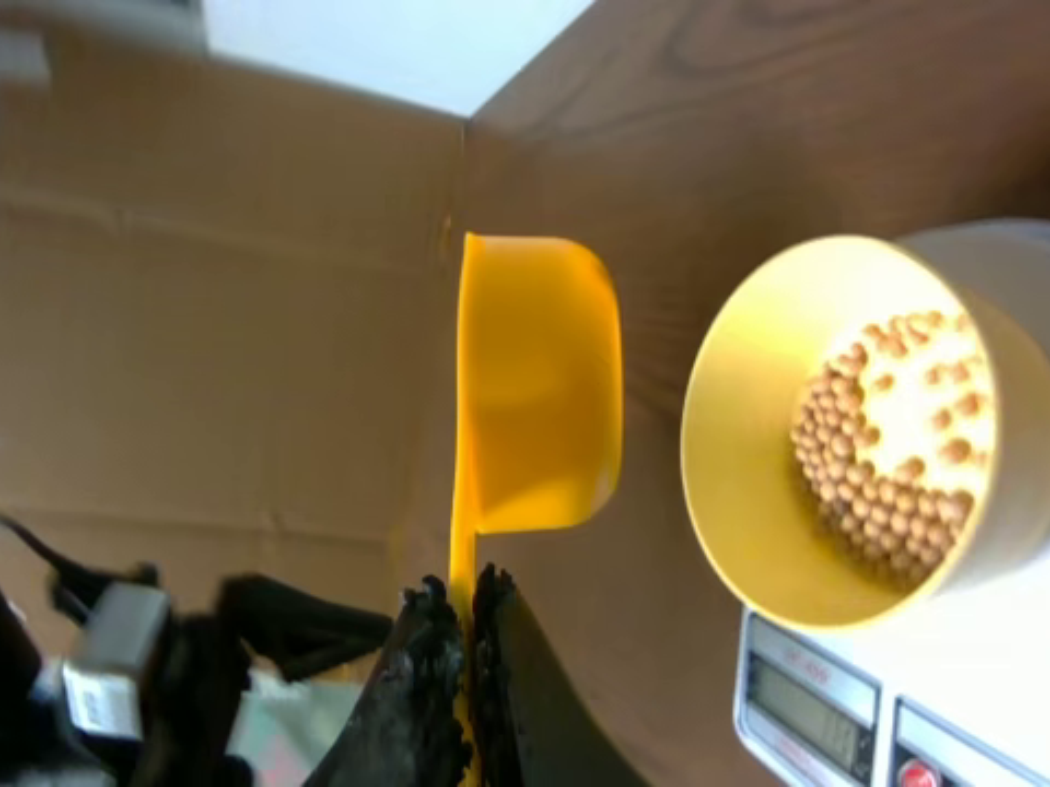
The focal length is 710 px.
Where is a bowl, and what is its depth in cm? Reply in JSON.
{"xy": [847, 280], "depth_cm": 22.0}
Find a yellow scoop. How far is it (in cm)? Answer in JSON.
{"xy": [526, 462], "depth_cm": 10.8}
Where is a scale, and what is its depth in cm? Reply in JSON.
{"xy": [987, 691], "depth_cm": 21.1}
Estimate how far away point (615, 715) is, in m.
0.438
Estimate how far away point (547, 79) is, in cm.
70.2
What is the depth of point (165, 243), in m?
0.893
